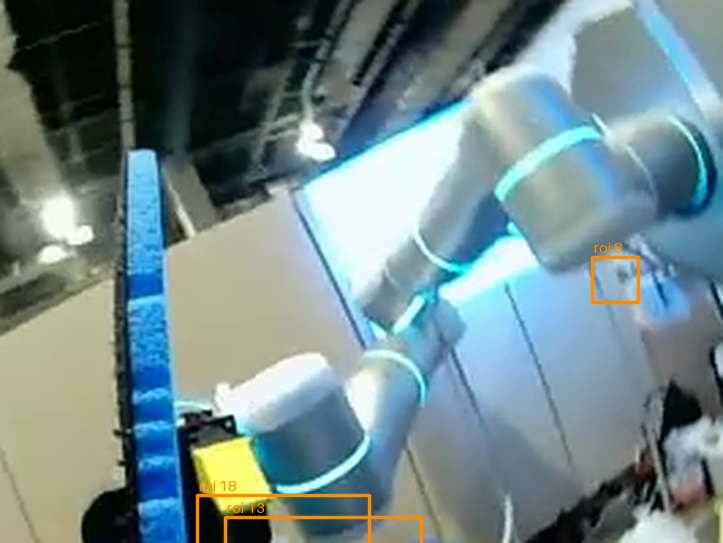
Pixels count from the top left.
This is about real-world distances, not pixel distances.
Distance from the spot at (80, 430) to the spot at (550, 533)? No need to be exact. Best guess: 2.2 metres.
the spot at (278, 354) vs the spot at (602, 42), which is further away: The spot at (278, 354) is farther.
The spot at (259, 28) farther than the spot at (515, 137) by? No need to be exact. Approximately 5.1 metres.
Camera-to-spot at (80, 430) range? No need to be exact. About 2.1 metres.
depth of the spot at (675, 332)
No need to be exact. I'd say 2.7 metres.
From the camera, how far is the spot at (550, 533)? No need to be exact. It's 2.4 metres away.
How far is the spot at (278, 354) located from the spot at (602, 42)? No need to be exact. Close to 1.8 metres.
